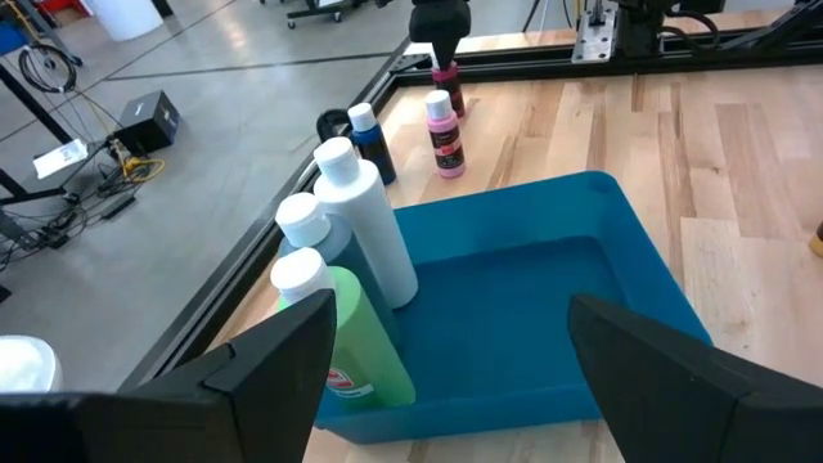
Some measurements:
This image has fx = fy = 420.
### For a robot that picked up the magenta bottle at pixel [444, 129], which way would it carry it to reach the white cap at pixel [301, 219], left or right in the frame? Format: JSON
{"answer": "left"}

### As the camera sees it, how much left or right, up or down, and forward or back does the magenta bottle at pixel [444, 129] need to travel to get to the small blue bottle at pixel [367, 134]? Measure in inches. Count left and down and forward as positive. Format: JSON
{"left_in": 3.4, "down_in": 0.1, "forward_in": 0.7}

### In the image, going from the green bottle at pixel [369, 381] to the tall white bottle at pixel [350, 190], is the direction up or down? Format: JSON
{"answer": "up"}

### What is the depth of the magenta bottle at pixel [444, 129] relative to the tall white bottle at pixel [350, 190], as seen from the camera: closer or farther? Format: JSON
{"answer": "farther"}

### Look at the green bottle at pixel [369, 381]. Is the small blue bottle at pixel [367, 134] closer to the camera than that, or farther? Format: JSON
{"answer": "farther"}

